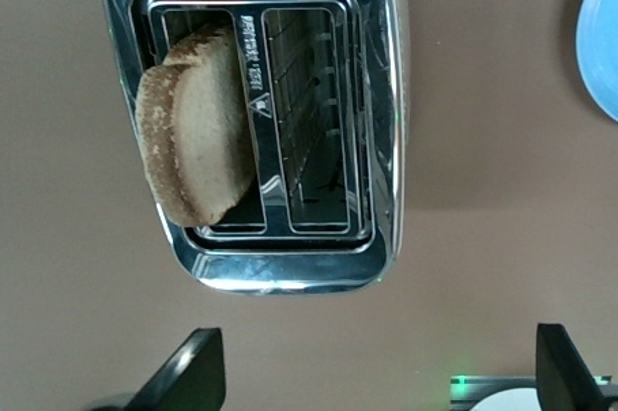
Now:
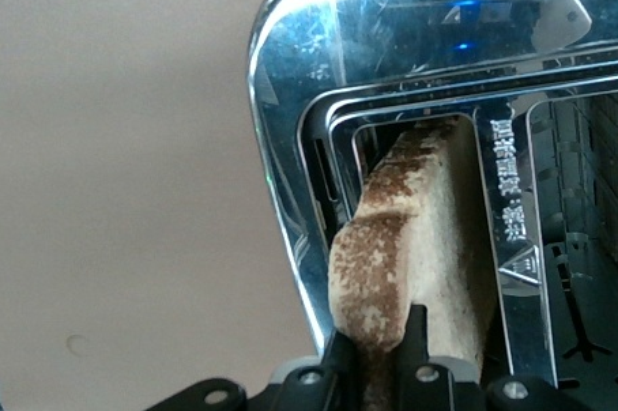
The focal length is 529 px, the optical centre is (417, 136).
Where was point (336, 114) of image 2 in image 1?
[154, 1]
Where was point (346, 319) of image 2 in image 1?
[144, 110]
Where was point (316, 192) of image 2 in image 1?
[141, 47]
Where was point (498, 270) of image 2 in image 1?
[247, 106]
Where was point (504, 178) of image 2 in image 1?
[249, 50]
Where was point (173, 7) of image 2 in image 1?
out of view
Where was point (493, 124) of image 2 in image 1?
[242, 18]
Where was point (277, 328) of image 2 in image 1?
[142, 179]
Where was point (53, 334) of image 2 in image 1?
out of view
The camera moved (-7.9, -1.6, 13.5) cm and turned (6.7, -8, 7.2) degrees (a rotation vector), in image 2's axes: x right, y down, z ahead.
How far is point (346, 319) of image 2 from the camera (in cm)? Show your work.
Same point in image 1: (144, 110)
Lens distortion: small
With the camera's turn undone = (144, 110) rotated by (-6.7, 8, -7.2) degrees = (233, 200)
Parallax in y = 200 − 319 = -119 px
Pixels from centre = 200 − 136 = 64 px
Depth = (focal length × move down − pixels from centre × move ahead) / parallax = (529 × (-1.6) − 64 × 13.5) / (-119) = (-846.4 − 864) / (-119) = -1710.4 / (-119) = 14.4 cm
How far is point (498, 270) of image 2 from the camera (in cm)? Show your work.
Same point in image 1: (247, 106)
Lens distortion: small
With the camera's turn undone = (247, 106) rotated by (-6.7, 8, -7.2) degrees = (327, 184)
Parallax in x = 327 − 498 = -171 px
Pixels from centre = 327 − 417 = -90 px
Depth = (focal length × move right − pixels from centre × move ahead) / parallax = (529 × (-7.9) − (-90) × 13.5) / (-171) = (-4179.1 − (-1215)) / (-171) = -2964.1 / (-171) = 17.3 cm
